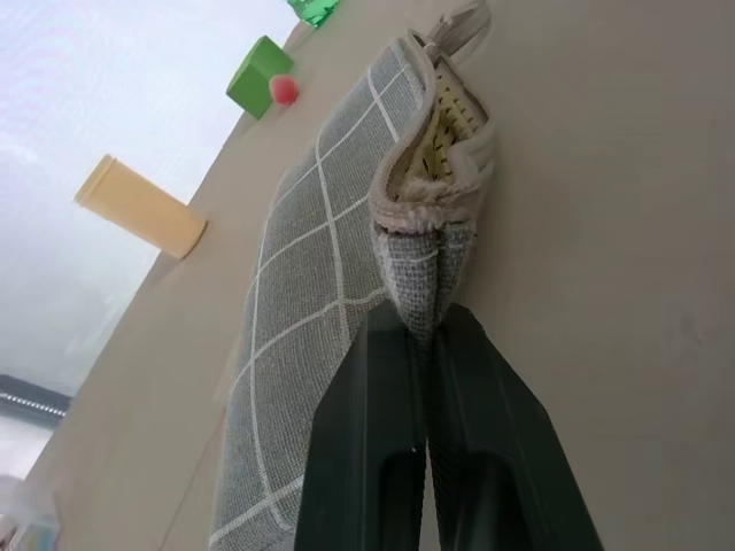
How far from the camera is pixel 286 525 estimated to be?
0.356 ft

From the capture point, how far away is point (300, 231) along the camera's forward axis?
173 millimetres

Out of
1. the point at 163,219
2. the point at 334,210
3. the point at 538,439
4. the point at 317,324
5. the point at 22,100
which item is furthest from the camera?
the point at 22,100

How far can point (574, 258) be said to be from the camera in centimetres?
12.4

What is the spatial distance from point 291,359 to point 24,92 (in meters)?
0.776

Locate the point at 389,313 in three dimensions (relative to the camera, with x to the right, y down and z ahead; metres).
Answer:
(0.004, 0.006, 0.077)

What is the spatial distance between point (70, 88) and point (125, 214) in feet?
1.280

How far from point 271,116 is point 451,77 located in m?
0.423

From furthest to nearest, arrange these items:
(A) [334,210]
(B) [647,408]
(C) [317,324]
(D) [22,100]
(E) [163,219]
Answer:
(D) [22,100] → (E) [163,219] → (A) [334,210] → (C) [317,324] → (B) [647,408]

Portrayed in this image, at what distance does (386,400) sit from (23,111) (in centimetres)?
82.6

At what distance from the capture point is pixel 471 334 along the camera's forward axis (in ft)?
0.245

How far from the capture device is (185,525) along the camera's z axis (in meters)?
0.211

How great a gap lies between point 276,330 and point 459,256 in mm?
87

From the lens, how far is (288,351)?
0.440ft

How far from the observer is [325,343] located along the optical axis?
12.7 cm

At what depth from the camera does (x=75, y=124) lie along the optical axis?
27.47 inches

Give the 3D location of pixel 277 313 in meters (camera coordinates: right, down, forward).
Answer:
(-0.030, 0.013, 0.150)

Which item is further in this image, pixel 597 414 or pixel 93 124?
pixel 93 124

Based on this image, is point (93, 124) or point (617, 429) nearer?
point (617, 429)

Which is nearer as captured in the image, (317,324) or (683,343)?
(683,343)

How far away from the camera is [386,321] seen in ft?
0.245

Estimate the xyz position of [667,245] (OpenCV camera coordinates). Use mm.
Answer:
(72, -7, 108)

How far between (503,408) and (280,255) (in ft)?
0.404
